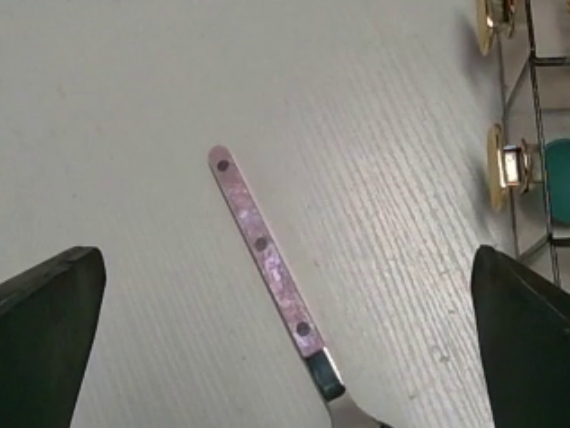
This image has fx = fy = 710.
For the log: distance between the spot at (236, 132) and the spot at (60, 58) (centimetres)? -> It comes to 11.2 centimetres.
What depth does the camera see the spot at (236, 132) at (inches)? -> It's about 14.6 inches away.
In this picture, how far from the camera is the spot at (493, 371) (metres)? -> About 0.136 metres from the camera.
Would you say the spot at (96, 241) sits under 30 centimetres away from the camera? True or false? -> False
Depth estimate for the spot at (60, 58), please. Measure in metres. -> 0.395 metres.
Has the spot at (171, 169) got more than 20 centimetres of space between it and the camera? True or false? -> True
